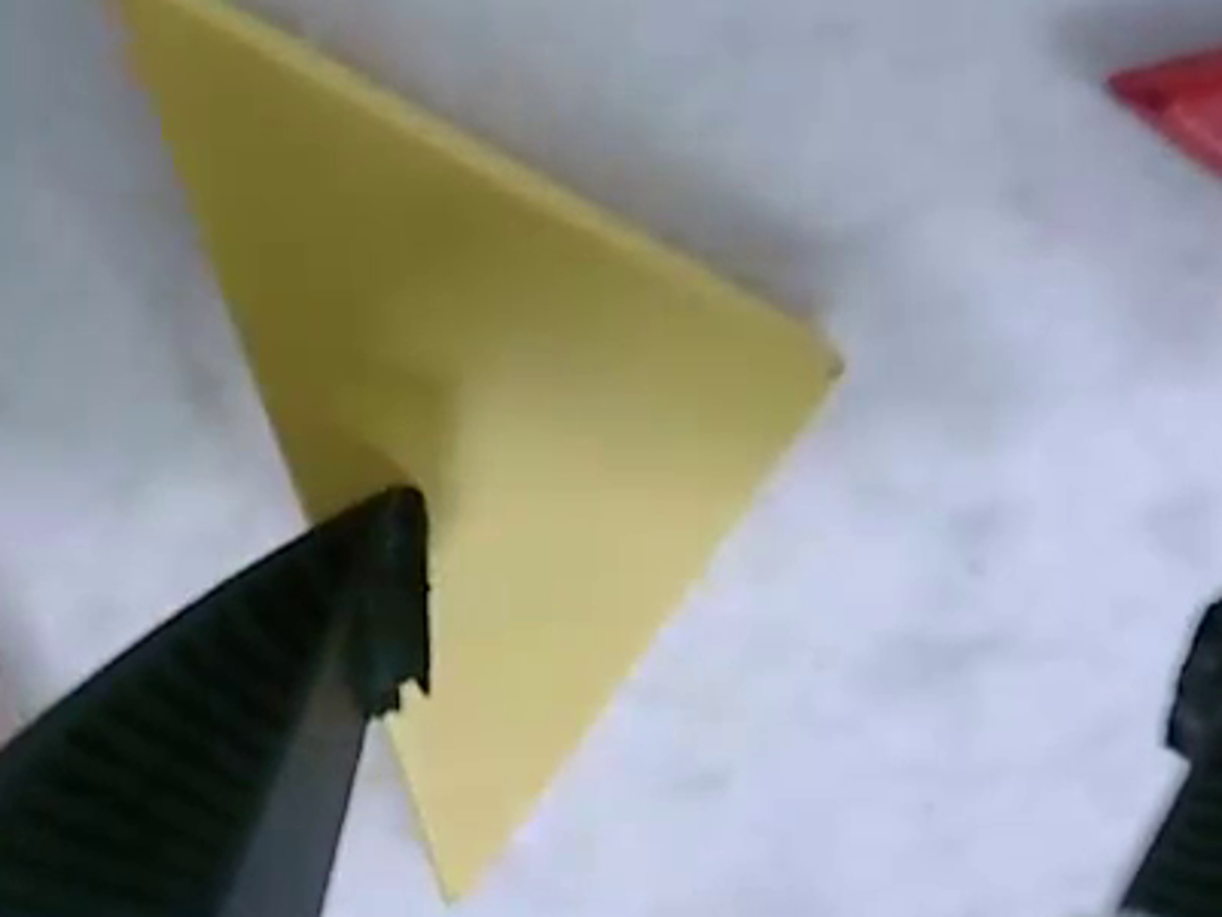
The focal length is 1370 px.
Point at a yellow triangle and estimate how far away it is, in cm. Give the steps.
Position in the image: (464, 333)
Endpoints: (279, 429), (701, 270)
Span in the image = √((701 − 279)² + (429 − 270)²) = 451 px
Real span ≈ 3.9 cm
Depth = focal length × real span / span in the image = 1370 × 3.9 / 451 = 11.8 cm
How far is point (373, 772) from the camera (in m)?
0.14
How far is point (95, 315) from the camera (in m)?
0.12
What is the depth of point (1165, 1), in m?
0.11
